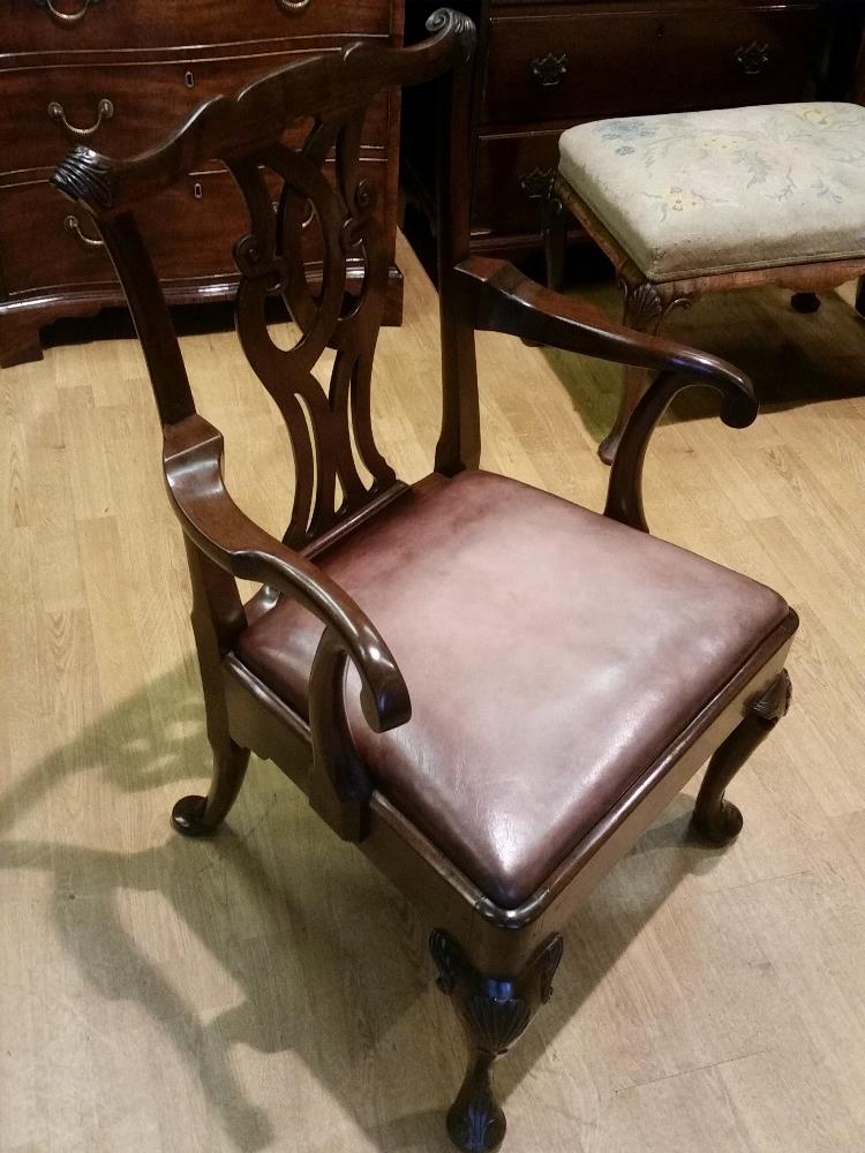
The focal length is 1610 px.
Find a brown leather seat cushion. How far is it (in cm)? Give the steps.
Position in the image: (524, 665)
Edges: (247, 665), (782, 615)
Span in pixels = sqrt((782 - 247)^2 + (665 - 615)^2) = 537 px
True span ≈ 55.3 cm
Depth = focal length * true span / span in pixels = 1610 * 55.3 / 537 = 165.8 cm
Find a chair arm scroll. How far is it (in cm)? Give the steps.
Position in the image: (277, 569)
Edges: (166, 428), (408, 716)
Span in pixels = sqrt((408 - 166)^2 + (716 - 428)^2) = 376 px
True span ≈ 35.1 cm
Depth = focal length * true span / span in pixels = 1610 * 35.1 / 376 = 150.3 cm
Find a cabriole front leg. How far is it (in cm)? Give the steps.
Position in the image: (732, 759)
Edges: (702, 837), (783, 669)
Span in pixels = sqrt((783 - 702)^2 + (837 - 669)^2) = 187 px
True span ≈ 22.2 cm
Depth = focal length * true span / span in pixels = 1610 * 22.2 / 187 = 191.1 cm
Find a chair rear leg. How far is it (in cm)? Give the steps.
Position in the image: (212, 649)
Edges: (210, 834), (212, 564)
Span in pixels = sqrt((212 - 210)^2 + (834 - 564)^2) = 270 px
True span ≈ 29.4 cm
Depth = focal length * true span / span in pixels = 1610 * 29.4 / 270 = 175.3 cm
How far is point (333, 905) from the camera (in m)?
1.969
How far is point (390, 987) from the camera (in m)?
1.892
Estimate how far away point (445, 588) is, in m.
1.712
